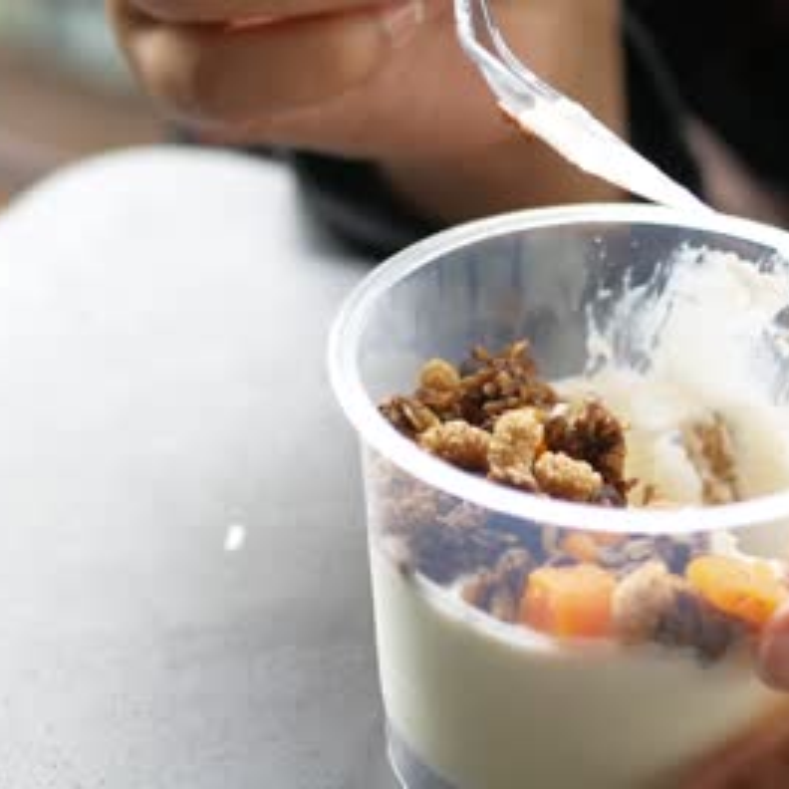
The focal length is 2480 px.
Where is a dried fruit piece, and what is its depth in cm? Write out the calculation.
Position in the image: (569, 602)
Opposite edges: (521, 602), (611, 602)
Apparent size = 611 − 521 = 90 px
True size ≈ 1.3 cm
Distance = focal length × true size ÷ apparent size = 2480 × 1.3 ÷ 90 = 35.8 cm
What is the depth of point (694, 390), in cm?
43.1
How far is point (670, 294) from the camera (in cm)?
42.5
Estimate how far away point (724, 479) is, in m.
0.423
